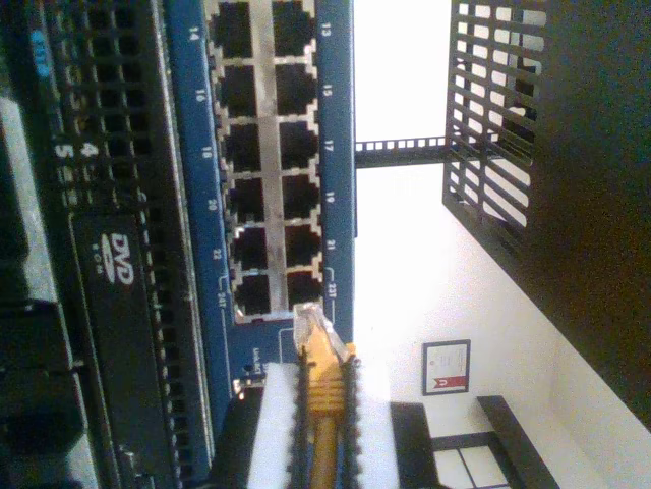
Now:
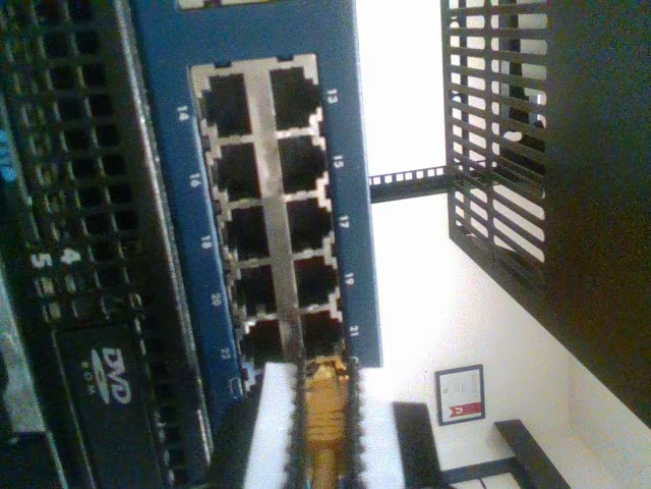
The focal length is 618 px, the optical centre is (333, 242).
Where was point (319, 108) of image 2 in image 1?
[314, 40]
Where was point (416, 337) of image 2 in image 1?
[407, 309]
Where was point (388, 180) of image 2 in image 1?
[390, 146]
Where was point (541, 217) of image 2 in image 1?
[527, 183]
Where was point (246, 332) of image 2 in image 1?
[236, 237]
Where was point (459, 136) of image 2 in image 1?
[460, 103]
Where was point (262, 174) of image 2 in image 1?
[259, 95]
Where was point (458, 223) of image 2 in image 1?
[452, 189]
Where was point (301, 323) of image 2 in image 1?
[285, 234]
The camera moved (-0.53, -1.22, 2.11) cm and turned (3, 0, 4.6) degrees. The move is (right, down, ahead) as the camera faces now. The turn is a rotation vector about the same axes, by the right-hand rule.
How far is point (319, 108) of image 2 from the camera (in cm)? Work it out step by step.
Match in image 1: (314, 40)
Lens distortion: small
Corrected for the turn = (314, 40) rotated by (-3, 0, -4.6) degrees = (300, 77)
Shift in y = 77 - 108 = -31 px
Pixels from centre = 77 - 242 = -165 px
Depth = (focal length * move down - pixels from centre * move ahead) / shift = (618 * (-1.22) - (-165) * 2.11) / (-31) = (-753.96 - (-348.15)) / (-31) = -405.81 / (-31) = 13.1 cm
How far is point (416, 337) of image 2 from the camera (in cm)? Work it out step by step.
Match in image 1: (407, 309)
Lens distortion: small
Corrected for the turn = (407, 309) rotated by (-3, 0, -4.6) degrees = (414, 336)
Shift in x = 414 - 416 = -2 px, too small to triangulate
Depth by eye ≈ 444.2 cm
